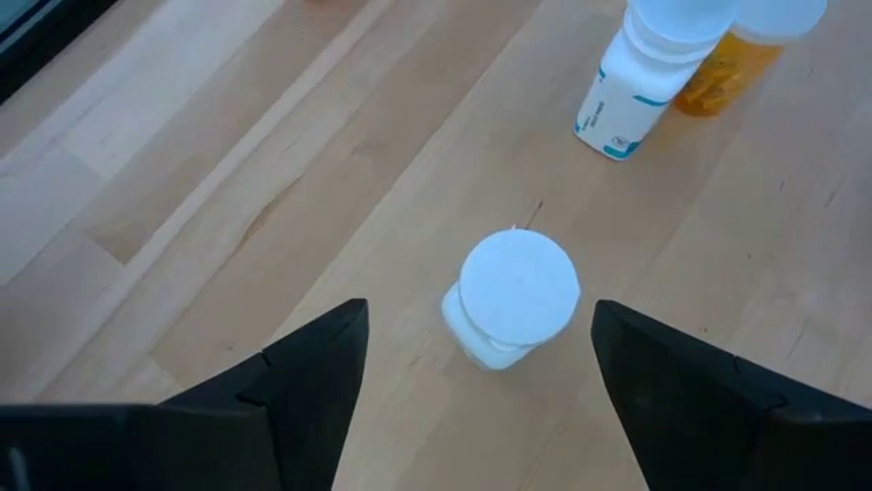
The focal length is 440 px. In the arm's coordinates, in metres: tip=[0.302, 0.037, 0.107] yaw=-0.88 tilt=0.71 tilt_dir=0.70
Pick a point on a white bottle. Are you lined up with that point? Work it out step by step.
White bottle: pixel (515, 293)
Spot straight below the gripper: (470, 354)
Error right in the picture ≈ 0.014 m
Error up in the picture ≈ 0.017 m
Picture right, in the arm's axes = (cos(yaw), sin(yaw)) = (cos(-0.88), sin(-0.88)) = (0.637, -0.771)
Picture up, in the arm's axes = (-sin(yaw), cos(yaw)) = (0.771, 0.637)
Move = error right × picture right + error up × picture up = 0.014 × (0.637, -0.771) + 0.017 × (0.771, 0.637) = (0.022, 0.000) m
New position = tip + move = (0.302, 0.037) + (0.022, 0.000) = (0.324, 0.037) m
Distance to move = √(0.022² + 0.000²) = 0.022 m
Lined up (within 0.02 m)? 0.022 ≥ 0.02, so no
